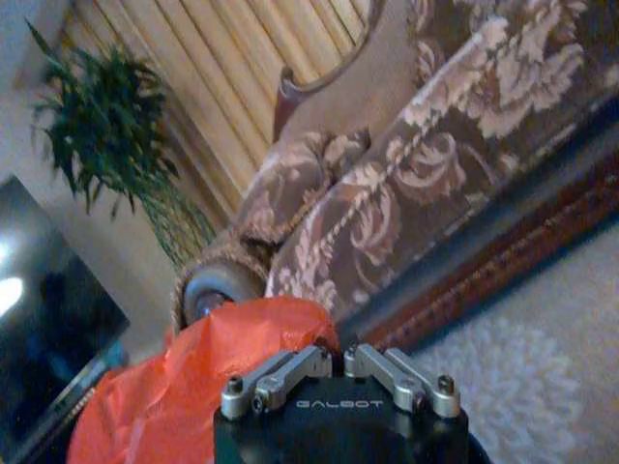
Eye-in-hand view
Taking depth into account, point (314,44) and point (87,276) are 187 cm apart.
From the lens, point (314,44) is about 213 cm away.
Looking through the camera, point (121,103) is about 179 cm away.
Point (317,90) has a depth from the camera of 163 cm.
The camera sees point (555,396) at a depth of 61 cm.
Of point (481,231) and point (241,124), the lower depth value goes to point (481,231).
